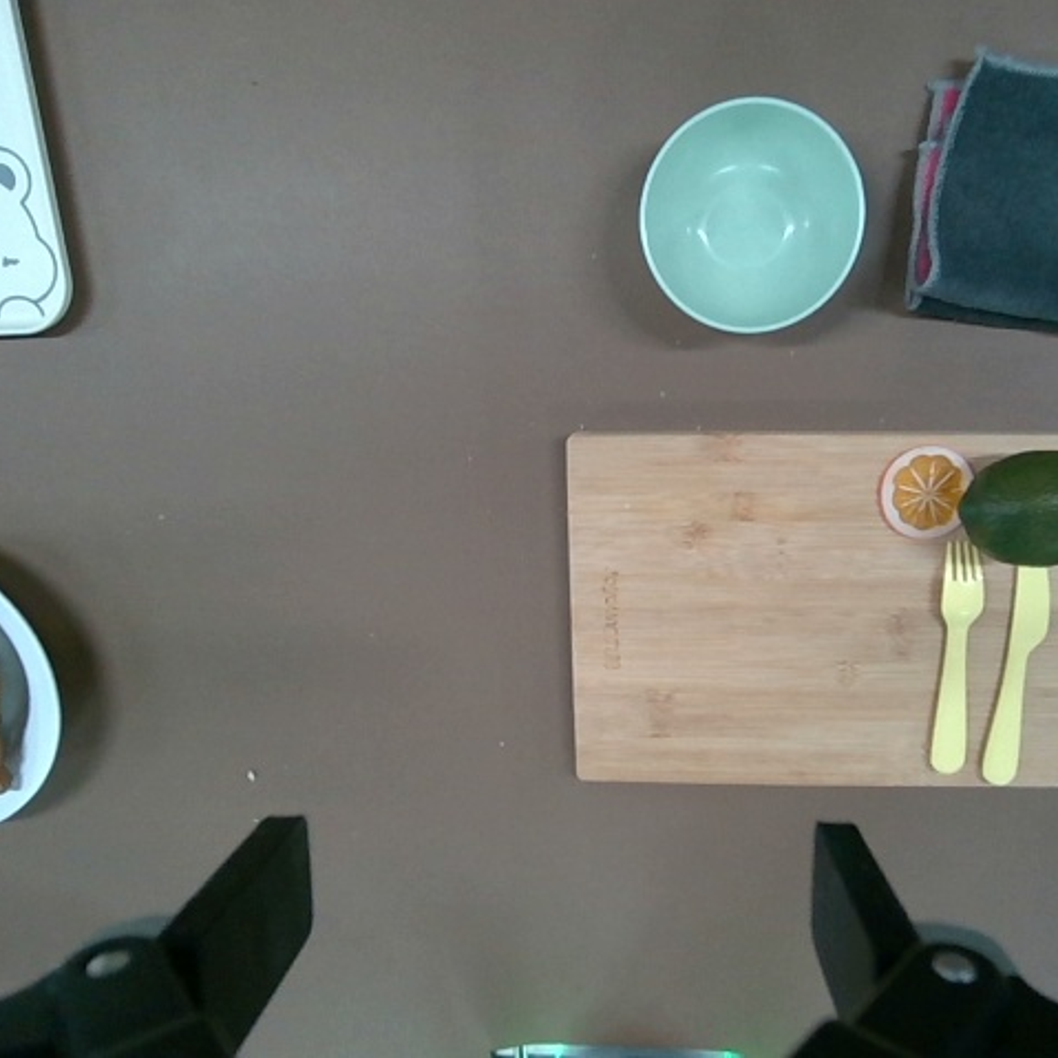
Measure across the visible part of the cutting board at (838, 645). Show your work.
True size ~ 23.8 cm
Endpoints: (838, 434), (838, 783)
Size in the image = 783 - 434 = 349 px
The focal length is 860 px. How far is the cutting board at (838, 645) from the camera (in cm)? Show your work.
Depth = focal length * true size / size in the image = 860 * 23.8 / 349 = 58.6 cm
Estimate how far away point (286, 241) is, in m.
0.53
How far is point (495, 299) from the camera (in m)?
0.53
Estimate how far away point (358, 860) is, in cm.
63.1
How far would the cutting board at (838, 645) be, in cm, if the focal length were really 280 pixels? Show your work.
Depth = focal length * true size / size in the image = 280 * 23.8 / 349 = 19.1 cm
